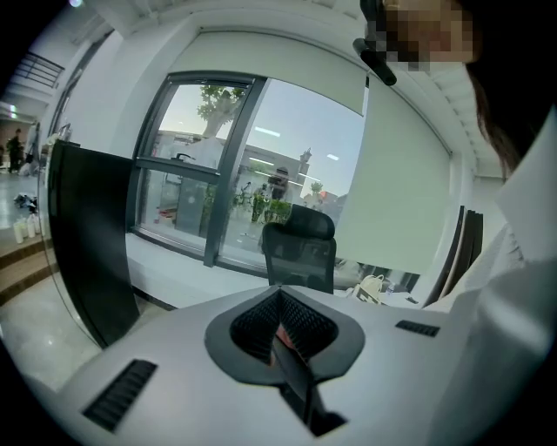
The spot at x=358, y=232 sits 94.5 cm from the camera.
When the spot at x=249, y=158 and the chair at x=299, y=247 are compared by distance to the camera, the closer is the chair at x=299, y=247.
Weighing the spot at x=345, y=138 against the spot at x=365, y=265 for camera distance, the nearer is the spot at x=345, y=138.
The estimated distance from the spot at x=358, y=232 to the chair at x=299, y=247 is 55.5 cm.
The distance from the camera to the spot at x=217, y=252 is 98.2 cm.
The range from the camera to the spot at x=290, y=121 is 80.9 cm.
